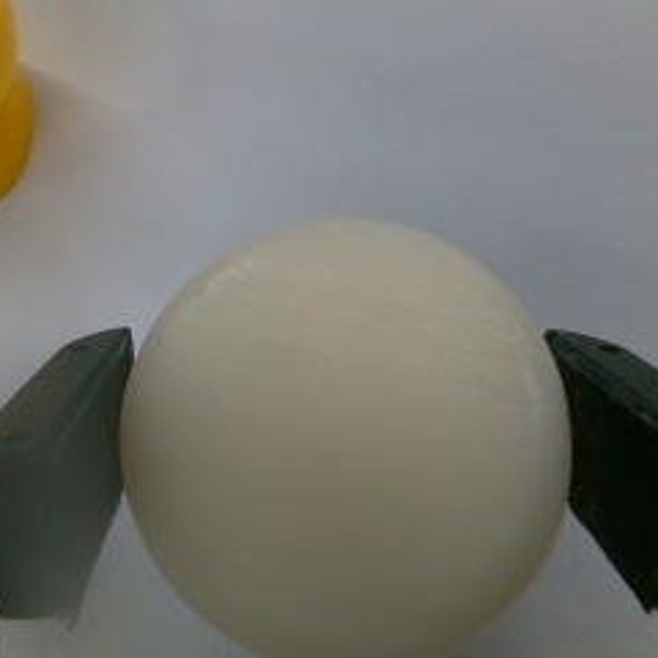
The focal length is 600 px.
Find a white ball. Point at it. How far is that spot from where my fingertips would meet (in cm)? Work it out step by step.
Where the fingertips would meet: pixel (331, 363), depth ≈ 11.2 cm
White ball: pixel (346, 448), depth ≈ 7.6 cm
Forward = object depth - fingertip depth = 7.6 - 11.2 = -3.6 cm
Right of the fingertips ≈ -0.1 cm
Down from the fingertips ≈ 0.9 cm
Total distance = sqrt(forward^2 + right^2 + down^2) = sqrt((-3.6)^2 + (-0.1)^2 + 0.9^2) = 3.7 cm
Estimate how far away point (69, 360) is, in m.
0.087
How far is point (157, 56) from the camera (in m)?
0.192
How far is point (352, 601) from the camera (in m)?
0.077
